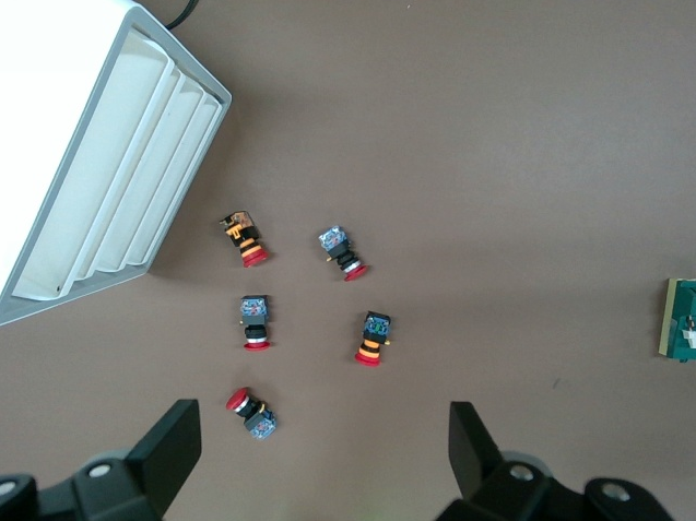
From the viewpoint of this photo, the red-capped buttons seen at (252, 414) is 64 centimeters away.
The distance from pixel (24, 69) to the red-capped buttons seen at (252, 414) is 51 centimeters.
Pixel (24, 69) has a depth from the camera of 32 centimeters.
